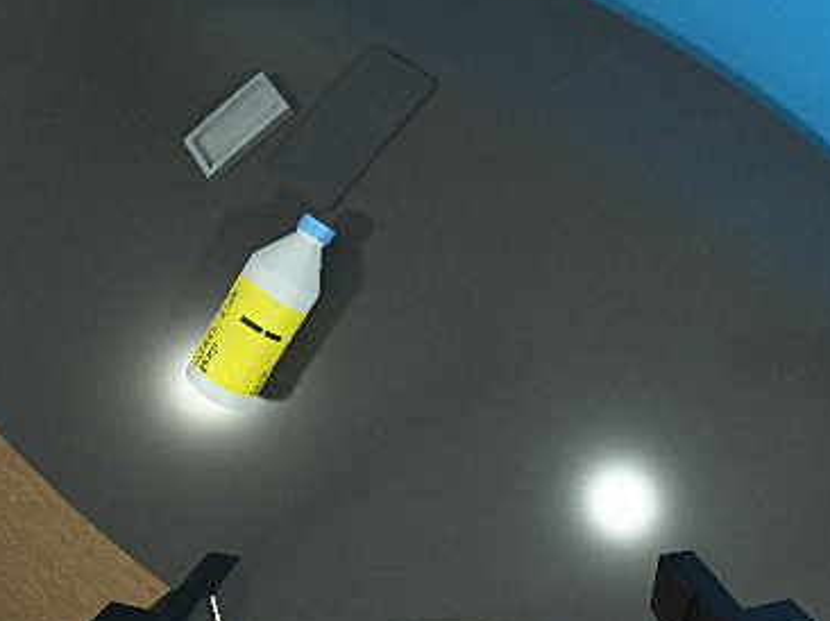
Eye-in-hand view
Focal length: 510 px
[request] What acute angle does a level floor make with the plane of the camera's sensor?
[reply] 8 deg
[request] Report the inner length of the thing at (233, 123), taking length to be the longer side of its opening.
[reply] 8.7 cm
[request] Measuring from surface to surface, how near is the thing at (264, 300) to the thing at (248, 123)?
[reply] 10.5 cm
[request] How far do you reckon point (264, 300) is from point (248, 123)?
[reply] 19.2 cm
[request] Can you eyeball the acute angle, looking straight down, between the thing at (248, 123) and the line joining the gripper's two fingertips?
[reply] 37 deg
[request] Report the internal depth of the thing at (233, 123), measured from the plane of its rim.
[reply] 0.8 cm
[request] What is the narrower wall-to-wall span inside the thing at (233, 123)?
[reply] 4.2 cm
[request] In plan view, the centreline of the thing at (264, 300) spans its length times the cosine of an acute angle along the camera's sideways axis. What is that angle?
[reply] 55 deg
